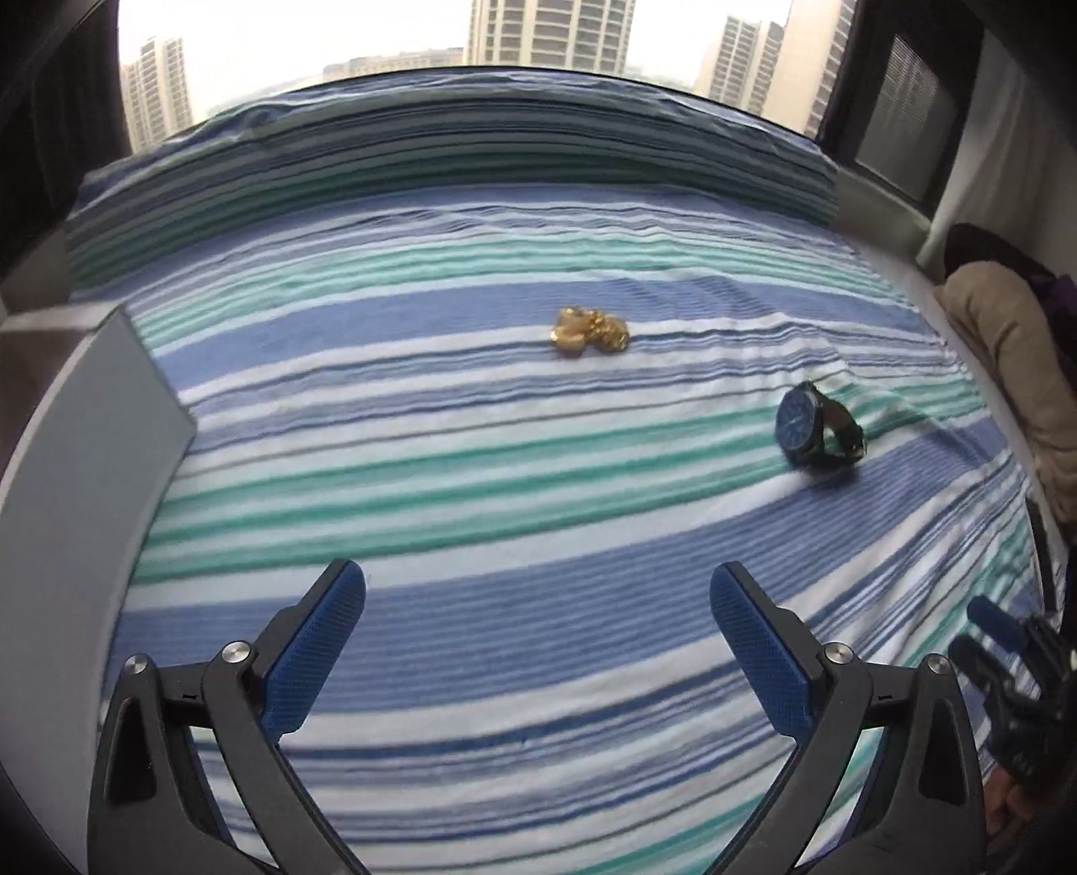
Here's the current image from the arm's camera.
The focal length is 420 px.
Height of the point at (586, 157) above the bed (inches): 1
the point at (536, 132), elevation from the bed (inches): 2
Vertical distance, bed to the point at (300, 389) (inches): 0
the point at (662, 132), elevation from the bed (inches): 3
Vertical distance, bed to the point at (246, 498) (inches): 0
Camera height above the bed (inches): 7
